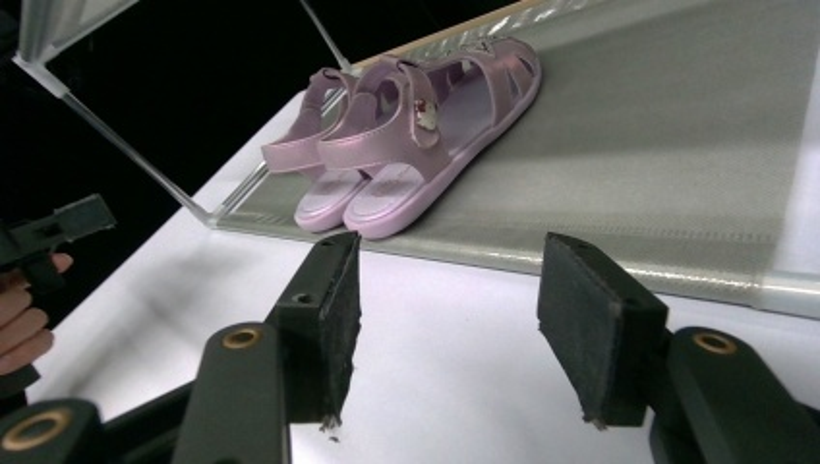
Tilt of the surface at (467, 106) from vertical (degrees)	83
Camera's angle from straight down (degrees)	56
